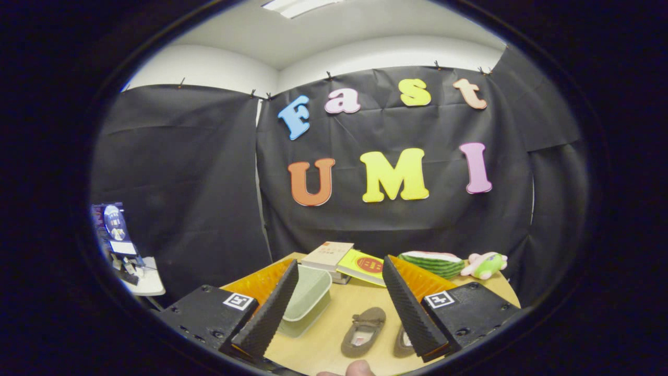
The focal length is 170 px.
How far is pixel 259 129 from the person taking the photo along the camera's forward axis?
1.10 m

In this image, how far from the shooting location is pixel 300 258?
85.5cm

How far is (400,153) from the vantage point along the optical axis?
80.8 centimetres

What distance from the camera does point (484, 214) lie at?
2.171ft

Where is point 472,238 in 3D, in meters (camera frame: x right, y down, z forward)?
(0.704, 0.271, 0.688)

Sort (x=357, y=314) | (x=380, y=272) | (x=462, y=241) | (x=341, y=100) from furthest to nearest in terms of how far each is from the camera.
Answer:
(x=341, y=100) > (x=462, y=241) > (x=380, y=272) > (x=357, y=314)

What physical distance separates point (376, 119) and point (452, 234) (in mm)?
809

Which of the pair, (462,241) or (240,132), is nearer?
(462,241)

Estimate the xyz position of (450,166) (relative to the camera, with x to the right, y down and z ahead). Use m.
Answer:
(0.546, -0.163, 0.719)

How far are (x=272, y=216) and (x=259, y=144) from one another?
617 millimetres

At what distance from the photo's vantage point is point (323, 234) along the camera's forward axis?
98.6cm

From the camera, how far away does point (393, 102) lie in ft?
2.60

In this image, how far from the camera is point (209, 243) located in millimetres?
776

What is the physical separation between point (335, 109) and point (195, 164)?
36.79 inches

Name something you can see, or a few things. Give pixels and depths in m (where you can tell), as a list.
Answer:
- wooden table [324, 350]
- yellow booklet [363, 266]: 0.609 m
- pale green storage box [308, 297]
- pink-green plush toy [485, 265]
- screen [117, 235]
- watermelon-slice plush [433, 262]: 0.531 m

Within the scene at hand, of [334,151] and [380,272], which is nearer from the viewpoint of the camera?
[380,272]

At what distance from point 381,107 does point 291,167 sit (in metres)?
0.68

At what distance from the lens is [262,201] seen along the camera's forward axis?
1163 millimetres
